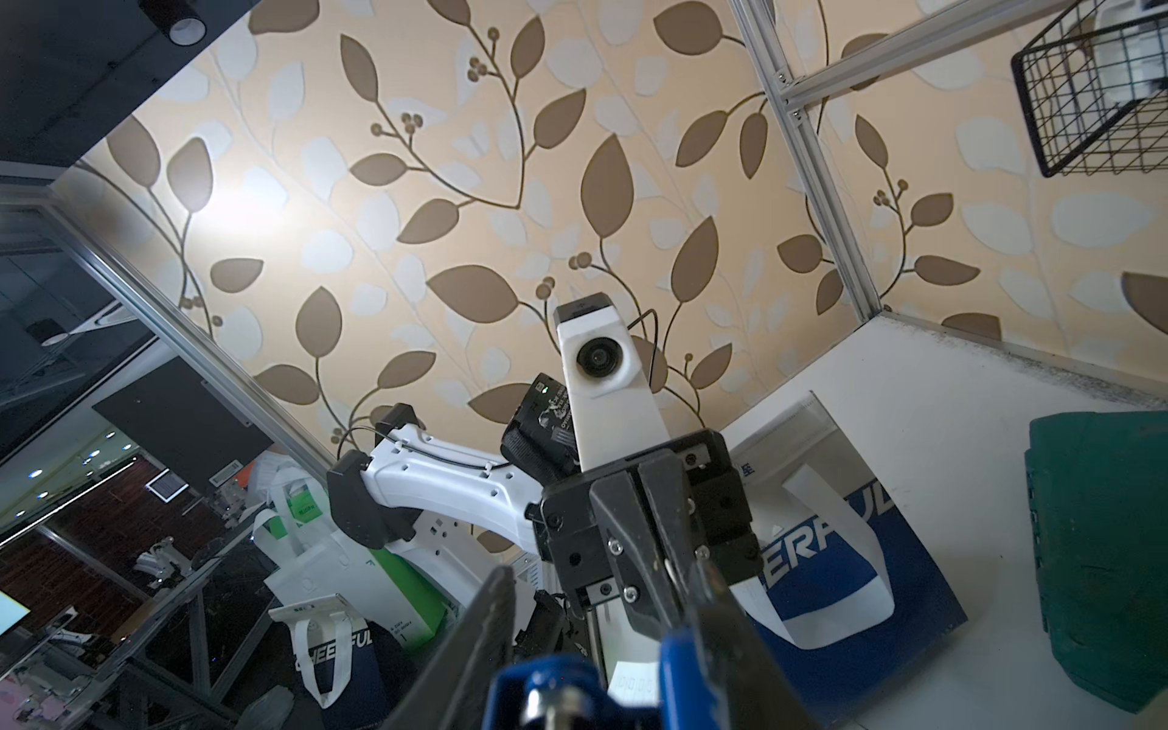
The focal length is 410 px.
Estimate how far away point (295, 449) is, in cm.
71.9
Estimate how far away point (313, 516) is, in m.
0.789
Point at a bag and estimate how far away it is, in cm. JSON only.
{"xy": [849, 601], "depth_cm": 33.8}
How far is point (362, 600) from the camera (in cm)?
80.0
